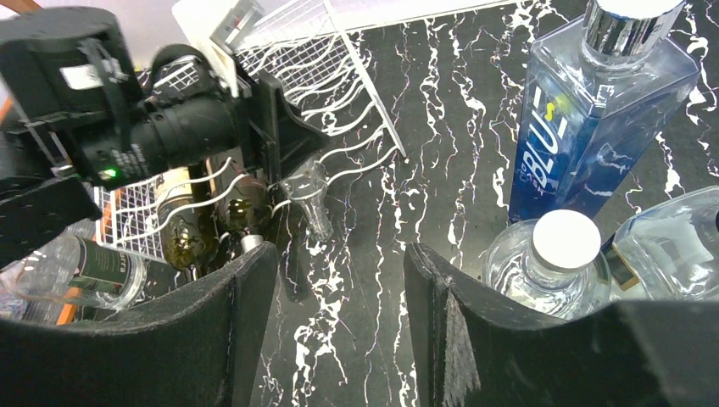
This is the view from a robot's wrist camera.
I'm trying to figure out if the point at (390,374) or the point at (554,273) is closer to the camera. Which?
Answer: The point at (554,273)
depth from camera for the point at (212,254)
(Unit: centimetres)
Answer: 50.7 cm
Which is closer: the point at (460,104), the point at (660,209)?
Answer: The point at (660,209)
